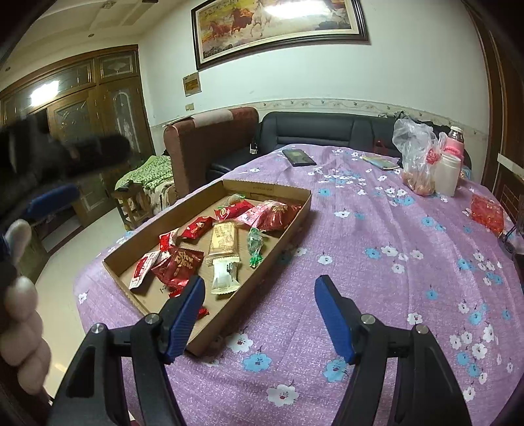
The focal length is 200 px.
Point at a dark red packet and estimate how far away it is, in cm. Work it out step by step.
Position in the image: (233, 210)
Opposite edges: (216, 216), (251, 204)
Apparent span = √((251 - 216)² + (216 - 204)²) = 37 px
Actual span ≈ 6.7 cm
Depth = focal length · actual span / apparent span = 200 · 6.7 / 37 = 36.2 cm
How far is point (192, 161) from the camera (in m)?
1.371
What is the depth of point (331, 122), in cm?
138.5
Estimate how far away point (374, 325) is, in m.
0.066
